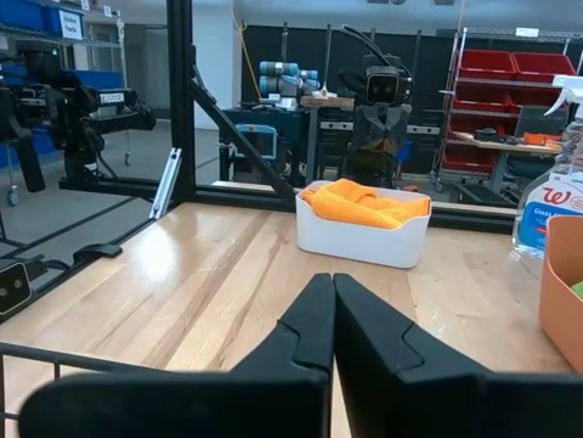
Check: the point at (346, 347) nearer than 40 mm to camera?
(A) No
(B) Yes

(A)

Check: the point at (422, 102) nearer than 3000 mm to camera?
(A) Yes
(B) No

(B)

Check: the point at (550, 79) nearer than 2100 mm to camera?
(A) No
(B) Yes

(A)

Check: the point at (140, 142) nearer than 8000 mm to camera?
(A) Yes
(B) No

(A)

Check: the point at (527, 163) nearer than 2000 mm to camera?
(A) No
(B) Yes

(A)

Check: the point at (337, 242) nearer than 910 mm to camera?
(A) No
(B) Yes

(B)

